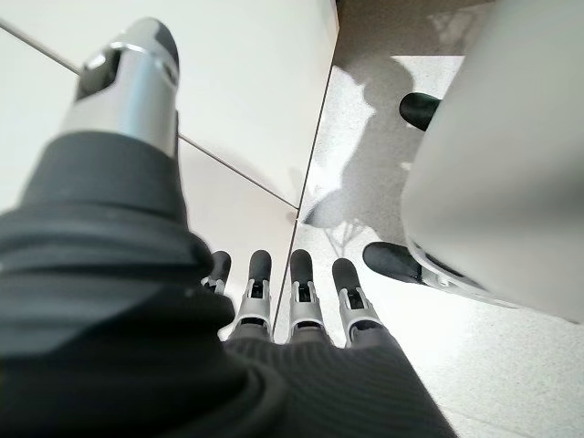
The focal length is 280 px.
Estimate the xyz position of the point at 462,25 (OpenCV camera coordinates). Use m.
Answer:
(0.412, -0.386, 0.639)

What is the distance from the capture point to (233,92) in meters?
0.296

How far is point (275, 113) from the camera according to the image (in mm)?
403

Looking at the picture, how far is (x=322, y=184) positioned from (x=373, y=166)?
0.118 m

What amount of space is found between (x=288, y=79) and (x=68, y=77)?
1.061 feet

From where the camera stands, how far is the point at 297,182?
54.8 centimetres

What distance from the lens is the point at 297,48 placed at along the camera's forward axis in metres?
0.439

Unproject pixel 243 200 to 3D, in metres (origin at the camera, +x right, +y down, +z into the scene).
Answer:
(-0.037, -0.003, 0.356)

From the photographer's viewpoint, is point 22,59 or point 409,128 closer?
point 22,59

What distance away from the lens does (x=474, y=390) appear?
1.782ft

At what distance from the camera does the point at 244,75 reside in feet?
1.024

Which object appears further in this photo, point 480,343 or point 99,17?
point 480,343

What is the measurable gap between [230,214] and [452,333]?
1.698 ft

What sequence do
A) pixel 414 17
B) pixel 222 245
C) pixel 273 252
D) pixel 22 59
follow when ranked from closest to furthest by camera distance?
pixel 22 59 → pixel 222 245 → pixel 273 252 → pixel 414 17

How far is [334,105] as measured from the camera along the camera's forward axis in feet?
2.243

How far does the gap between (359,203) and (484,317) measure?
311mm

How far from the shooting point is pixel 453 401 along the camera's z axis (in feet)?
1.799

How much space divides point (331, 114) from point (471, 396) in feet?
2.056

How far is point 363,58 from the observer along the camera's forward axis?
0.684 meters

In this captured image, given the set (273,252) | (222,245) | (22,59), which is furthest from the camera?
(273,252)

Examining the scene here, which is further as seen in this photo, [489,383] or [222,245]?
[489,383]

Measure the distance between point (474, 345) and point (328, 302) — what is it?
0.898ft

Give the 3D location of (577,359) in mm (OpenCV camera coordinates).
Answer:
(537, 277, 513)
